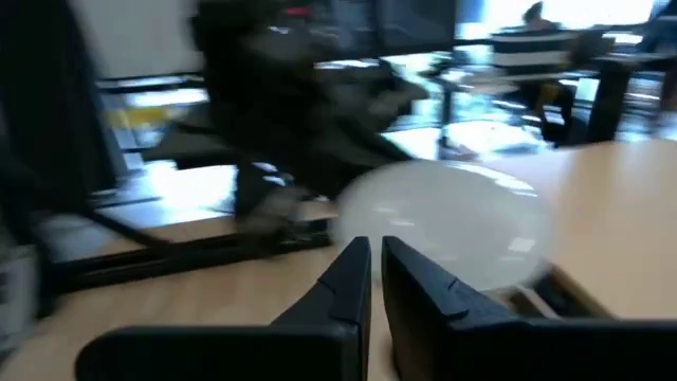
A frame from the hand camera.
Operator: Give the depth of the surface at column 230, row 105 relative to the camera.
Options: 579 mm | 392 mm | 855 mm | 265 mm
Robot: 265 mm
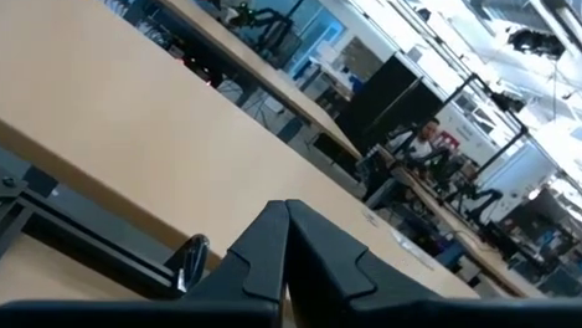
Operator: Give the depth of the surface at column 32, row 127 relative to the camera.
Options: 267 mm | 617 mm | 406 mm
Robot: 406 mm
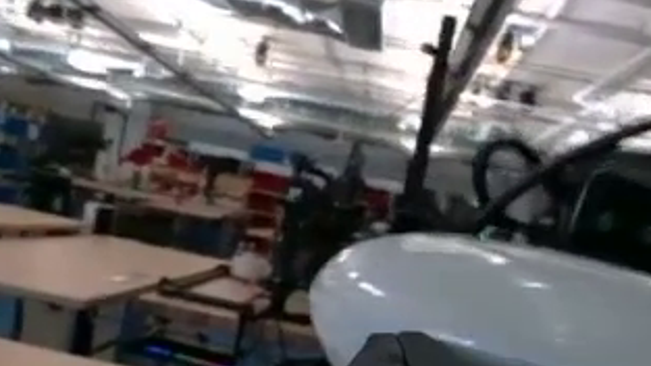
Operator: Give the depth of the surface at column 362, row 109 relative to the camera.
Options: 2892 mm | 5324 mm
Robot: 5324 mm
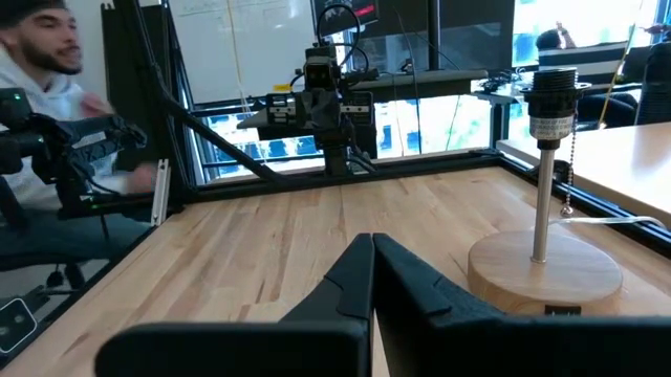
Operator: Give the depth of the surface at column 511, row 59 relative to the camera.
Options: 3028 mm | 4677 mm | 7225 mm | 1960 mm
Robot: 3028 mm
